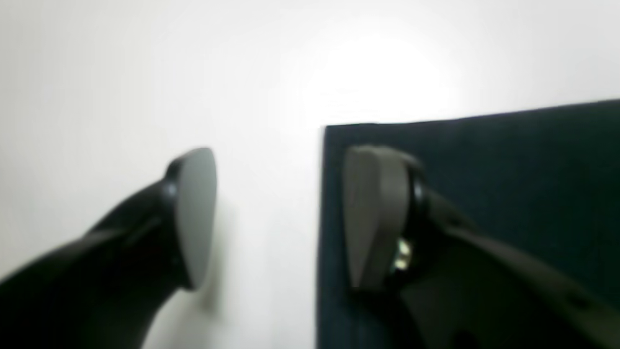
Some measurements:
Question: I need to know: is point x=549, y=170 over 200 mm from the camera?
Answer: Nope.

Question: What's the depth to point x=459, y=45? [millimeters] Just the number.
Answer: 137

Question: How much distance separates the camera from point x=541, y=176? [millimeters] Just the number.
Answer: 125

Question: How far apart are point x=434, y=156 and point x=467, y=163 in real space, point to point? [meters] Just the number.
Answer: 0.012

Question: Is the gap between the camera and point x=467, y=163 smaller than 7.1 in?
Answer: Yep.

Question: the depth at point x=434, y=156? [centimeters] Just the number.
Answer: 13.0

